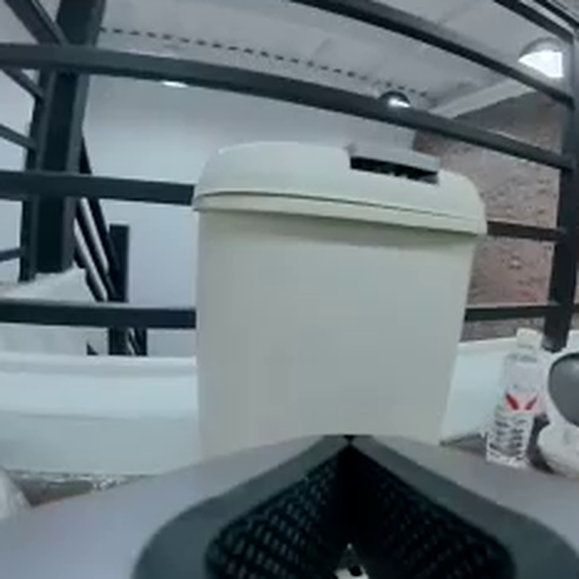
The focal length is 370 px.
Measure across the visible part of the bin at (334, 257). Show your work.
Physical size: about 18.2 cm
Edges: (196, 300), (464, 295)
Size in the image = sqrt((464 - 196)^2 + (300 - 295)^2) = 268 px
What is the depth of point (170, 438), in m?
0.439
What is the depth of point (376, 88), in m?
5.026
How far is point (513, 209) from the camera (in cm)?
370.5
